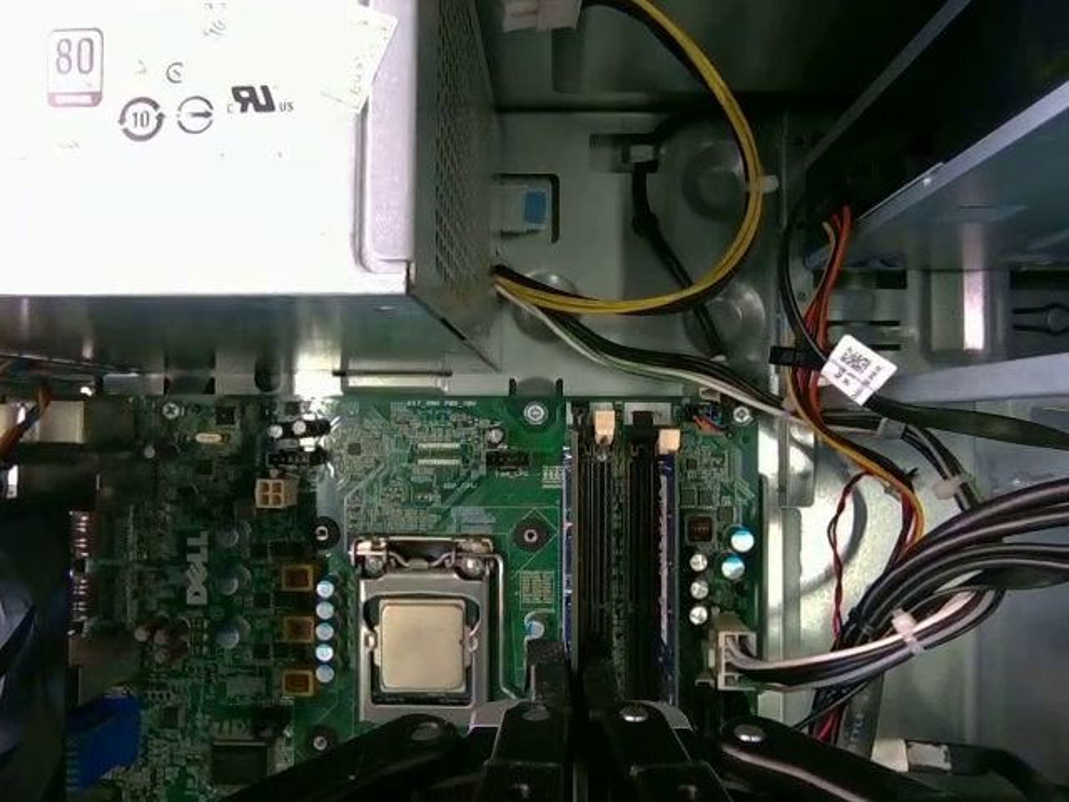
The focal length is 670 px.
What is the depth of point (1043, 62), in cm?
12.3
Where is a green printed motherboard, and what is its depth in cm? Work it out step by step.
Location: (324, 568)
Edges: (84, 599), (757, 594)
Span in pixels = sqrt((757 - 84)^2 + (599 - 594)^2) = 673 px
Actual span: about 23.9 cm
Depth = focal length * actual span / span in pixels = 670 * 23.9 / 673 = 23.8 cm
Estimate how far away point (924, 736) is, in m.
0.243
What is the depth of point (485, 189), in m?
0.196
